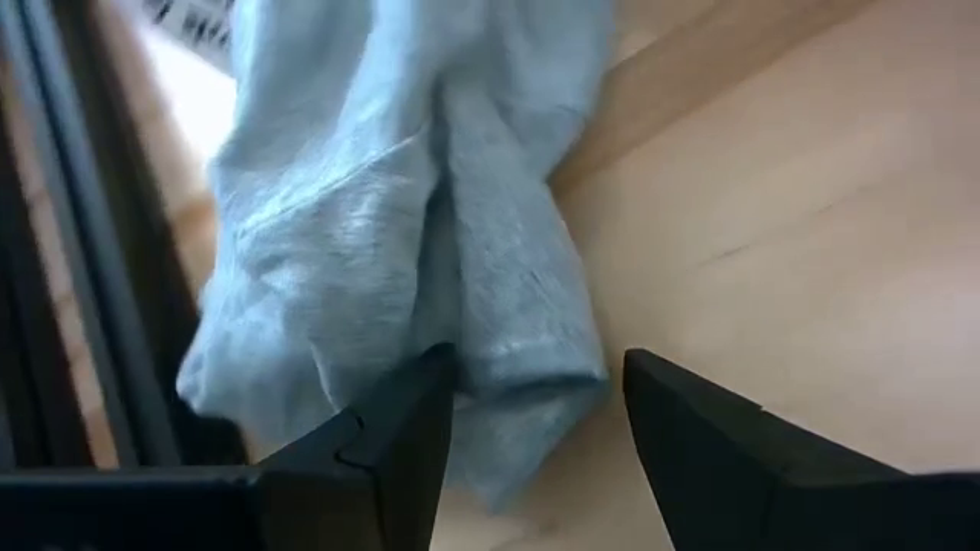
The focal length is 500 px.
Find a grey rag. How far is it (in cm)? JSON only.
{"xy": [395, 251], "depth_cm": 9.9}
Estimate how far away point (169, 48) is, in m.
0.176
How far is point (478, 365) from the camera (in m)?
0.106
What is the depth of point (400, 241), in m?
0.100
